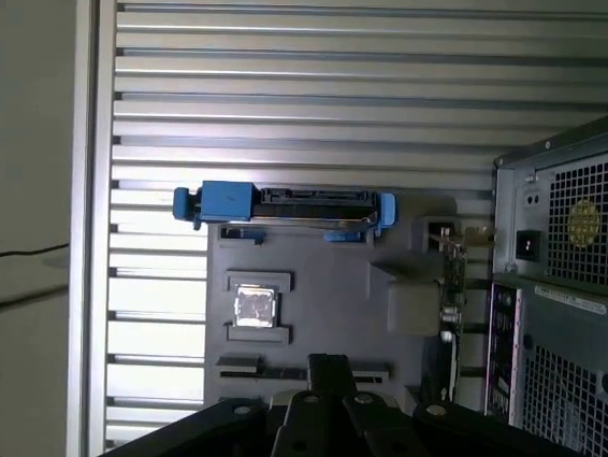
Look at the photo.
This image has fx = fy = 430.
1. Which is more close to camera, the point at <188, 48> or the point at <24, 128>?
Of the point at <188, 48> and the point at <24, 128>, the lower depth value goes to the point at <188, 48>.
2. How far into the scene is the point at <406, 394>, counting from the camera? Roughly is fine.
The range from the camera to the point at <406, 394> is 37 centimetres.
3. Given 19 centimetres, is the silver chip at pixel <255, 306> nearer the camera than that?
no
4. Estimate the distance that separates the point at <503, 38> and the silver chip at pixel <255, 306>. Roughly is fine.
A straight line from the point at <503, 38> to the silver chip at pixel <255, 306> would be 32 centimetres long.
